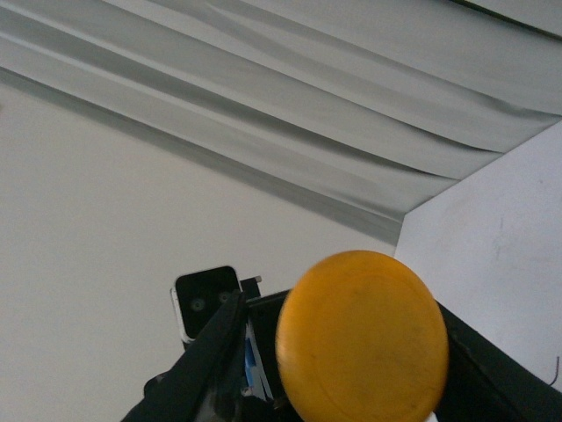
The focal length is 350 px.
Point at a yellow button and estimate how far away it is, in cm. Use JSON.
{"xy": [362, 346], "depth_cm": 7.1}
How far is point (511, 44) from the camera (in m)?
0.394
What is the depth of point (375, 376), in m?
0.069
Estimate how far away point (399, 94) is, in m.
0.518
